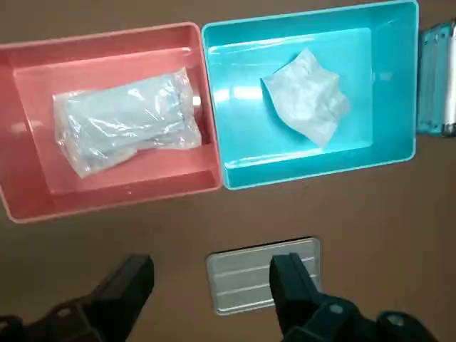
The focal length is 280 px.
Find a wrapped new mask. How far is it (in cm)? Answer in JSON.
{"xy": [125, 121], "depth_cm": 44.6}
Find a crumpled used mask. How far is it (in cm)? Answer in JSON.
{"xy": [306, 100], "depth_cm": 49.9}
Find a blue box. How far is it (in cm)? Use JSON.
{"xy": [313, 167], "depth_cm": 47.2}
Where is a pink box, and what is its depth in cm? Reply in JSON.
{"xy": [107, 60], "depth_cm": 45.7}
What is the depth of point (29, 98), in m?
0.457
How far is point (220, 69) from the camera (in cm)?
48.0
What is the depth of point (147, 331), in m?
0.582
